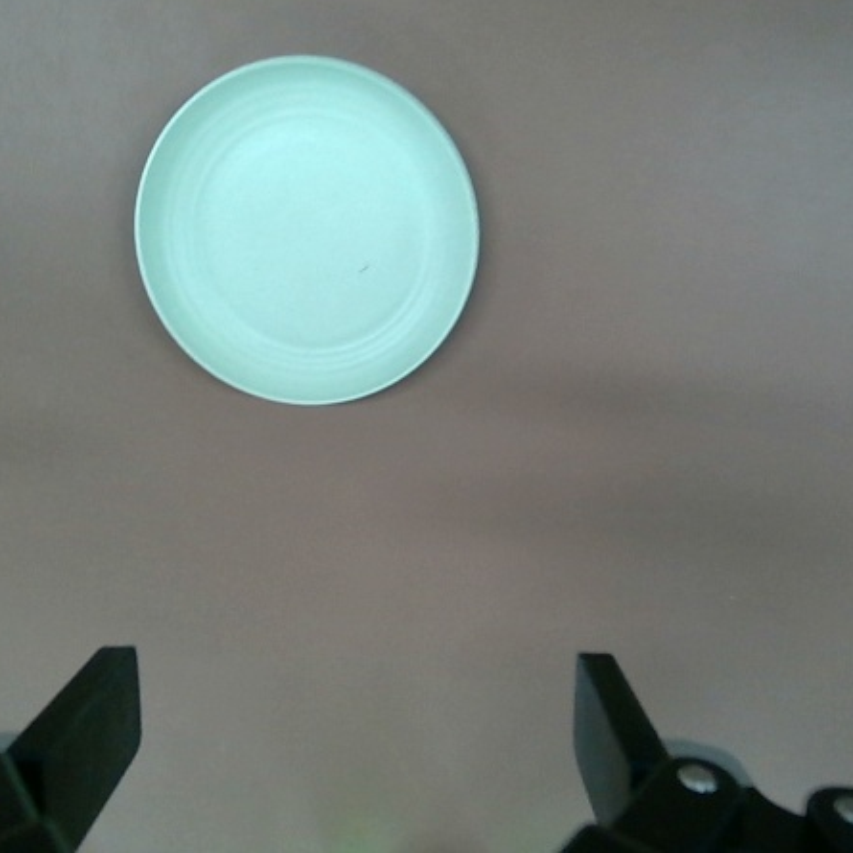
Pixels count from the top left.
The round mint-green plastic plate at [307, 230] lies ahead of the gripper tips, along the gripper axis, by 0.361m.
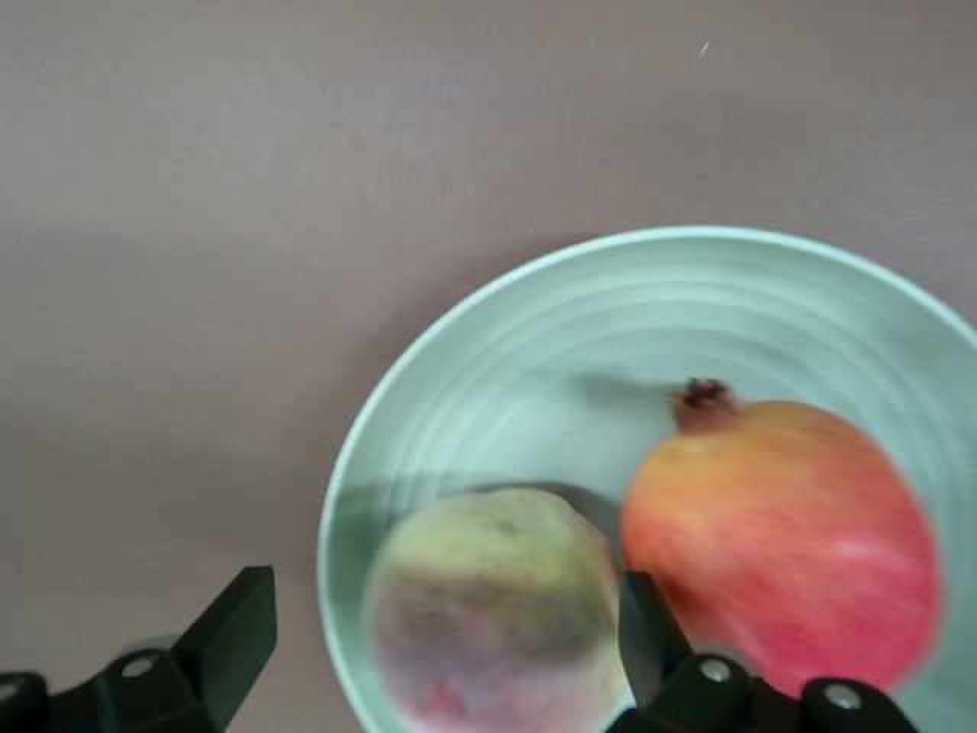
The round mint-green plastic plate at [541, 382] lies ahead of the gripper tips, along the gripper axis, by 0.034m.
